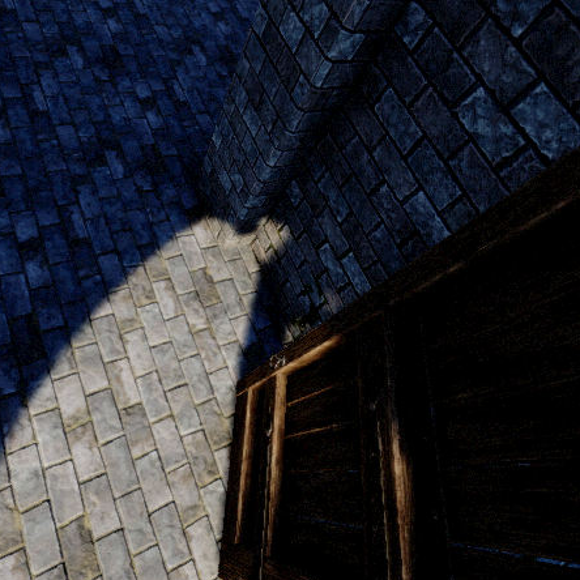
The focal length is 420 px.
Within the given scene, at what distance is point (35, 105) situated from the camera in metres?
3.85

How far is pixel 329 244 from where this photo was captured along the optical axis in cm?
314

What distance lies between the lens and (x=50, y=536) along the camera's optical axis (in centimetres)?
278

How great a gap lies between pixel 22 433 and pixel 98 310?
1.01m

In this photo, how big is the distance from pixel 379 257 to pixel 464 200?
0.72 meters

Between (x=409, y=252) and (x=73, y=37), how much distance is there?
4.52m

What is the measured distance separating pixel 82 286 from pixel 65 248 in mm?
385

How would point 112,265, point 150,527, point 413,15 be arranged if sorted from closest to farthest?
point 413,15, point 150,527, point 112,265

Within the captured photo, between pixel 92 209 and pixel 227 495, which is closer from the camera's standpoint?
pixel 227 495

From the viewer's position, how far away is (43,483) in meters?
2.86

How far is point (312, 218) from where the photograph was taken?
3.21 metres

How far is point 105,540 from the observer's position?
2898mm

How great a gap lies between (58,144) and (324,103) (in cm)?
279

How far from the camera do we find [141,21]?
4.85 meters

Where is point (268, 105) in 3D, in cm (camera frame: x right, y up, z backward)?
(-15, 127, -275)

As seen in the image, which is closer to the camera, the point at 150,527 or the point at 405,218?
the point at 405,218

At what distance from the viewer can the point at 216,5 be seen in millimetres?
5523

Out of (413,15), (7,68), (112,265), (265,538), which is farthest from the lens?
(7,68)

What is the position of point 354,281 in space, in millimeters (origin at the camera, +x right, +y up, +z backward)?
(452, 76, -3025)

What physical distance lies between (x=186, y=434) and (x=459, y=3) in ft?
10.7

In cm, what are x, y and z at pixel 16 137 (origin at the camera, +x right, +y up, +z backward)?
(-259, 144, -365)

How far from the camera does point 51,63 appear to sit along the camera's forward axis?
410 cm

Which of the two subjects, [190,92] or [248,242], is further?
[190,92]
